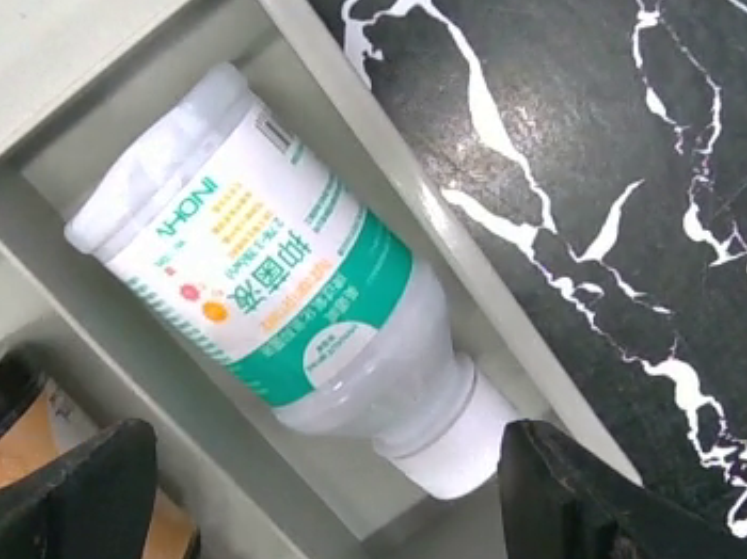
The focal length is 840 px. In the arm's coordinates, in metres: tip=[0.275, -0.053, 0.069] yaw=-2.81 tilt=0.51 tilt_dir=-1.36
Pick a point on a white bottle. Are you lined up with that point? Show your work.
White bottle: pixel (216, 216)
Where the gripper would land: (324, 402)
Gap right in the image ~ -0.018 m
Gap up in the image ~ 0.037 m
Image right, in the arm's axes = (cos(yaw), sin(yaw)) = (cos(-2.81), sin(-2.81)) = (-0.946, -0.326)
Image up, in the arm's axes = (-sin(yaw), cos(yaw)) = (0.326, -0.946)
Move = gap right * image right + gap up * image up = -0.018 * (-0.946, -0.326) + 0.037 * (0.326, -0.946) = (0.029, -0.029) m
Target = tip + move = (0.275, -0.053) + (0.029, -0.029) = (0.304, -0.082) m
Distance to move = sqrt(0.029**2 + (-0.029)**2) = 0.041 m
Lined up (within 0.02 m)? 0.041 >= 0.02, so no
